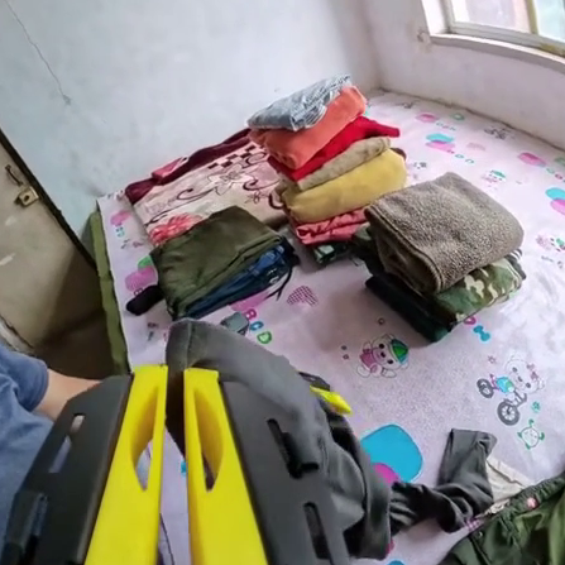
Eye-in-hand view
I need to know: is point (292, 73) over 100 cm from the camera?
yep
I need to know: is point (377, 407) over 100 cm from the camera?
nope
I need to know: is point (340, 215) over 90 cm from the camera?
yep
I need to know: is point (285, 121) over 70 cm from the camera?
yep
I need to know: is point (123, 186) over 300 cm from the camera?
nope
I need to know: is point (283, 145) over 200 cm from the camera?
nope
